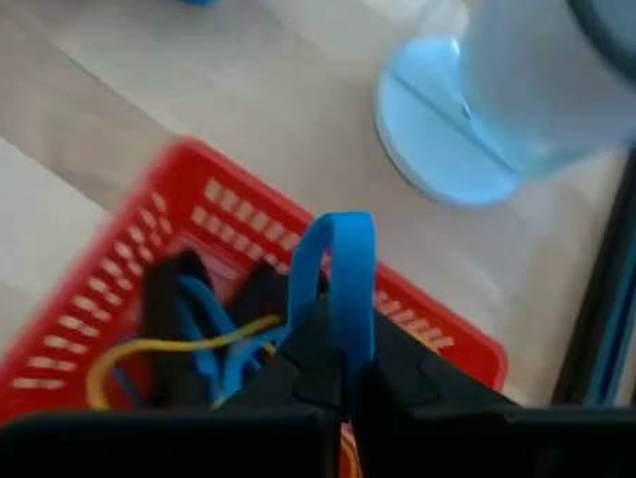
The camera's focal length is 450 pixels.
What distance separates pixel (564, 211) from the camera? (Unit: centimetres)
29.3 cm.
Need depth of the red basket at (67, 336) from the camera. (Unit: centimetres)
14.2 cm.
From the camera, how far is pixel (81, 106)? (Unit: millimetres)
198 mm.
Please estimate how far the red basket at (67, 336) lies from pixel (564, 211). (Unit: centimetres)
28.6 cm.
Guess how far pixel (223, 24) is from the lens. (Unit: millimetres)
234 mm.
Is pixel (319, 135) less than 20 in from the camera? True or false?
True.
